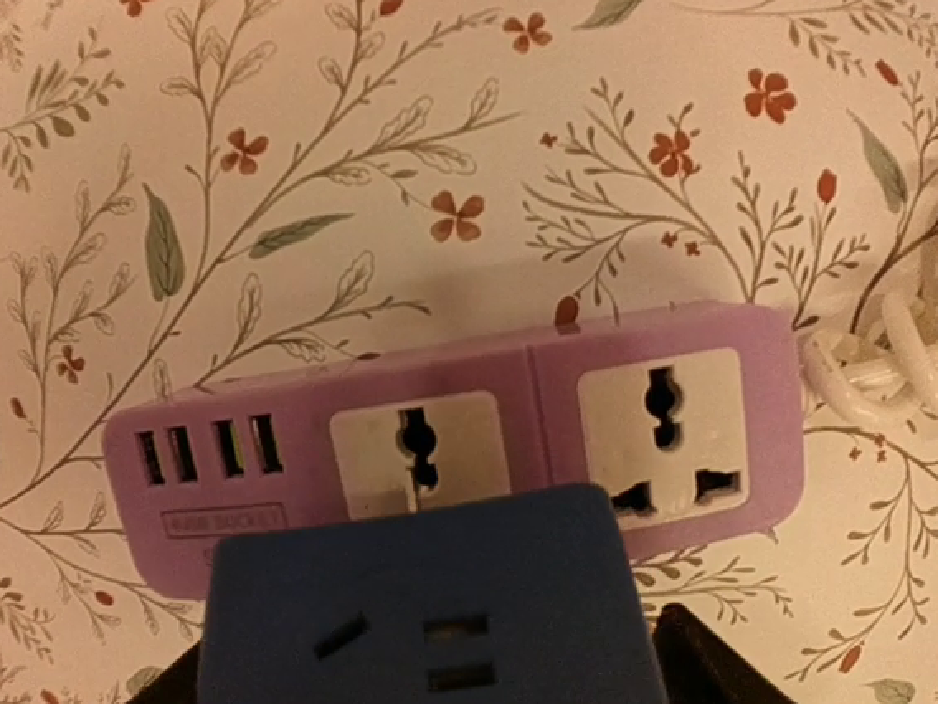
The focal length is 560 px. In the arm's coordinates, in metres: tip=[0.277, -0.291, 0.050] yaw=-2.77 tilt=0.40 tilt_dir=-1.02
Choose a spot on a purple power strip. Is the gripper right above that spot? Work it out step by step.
Purple power strip: at (238, 458)
Spot straight below the gripper: (474, 544)
Gap right in the image ≈ -0.048 m
Gap up in the image ≈ 0.028 m
Image right, in the arm's axes = (cos(yaw), sin(yaw)) = (cos(-2.77), sin(-2.77)) = (-0.932, -0.363)
Image up, in the arm's axes = (-sin(yaw), cos(yaw)) = (0.363, -0.932)
Move = gap right * image right + gap up * image up = -0.048 * (-0.932, -0.363) + 0.028 * (0.363, -0.932) = (0.055, -0.009) m
Target = tip + move = (0.277, -0.291) + (0.055, -0.009) = (0.332, -0.300) m
Distance to move = sqrt(0.055^2 + (-0.009)^2) = 0.056 m
Lined up (within 0.02 m)? 0.056 >= 0.02, so no
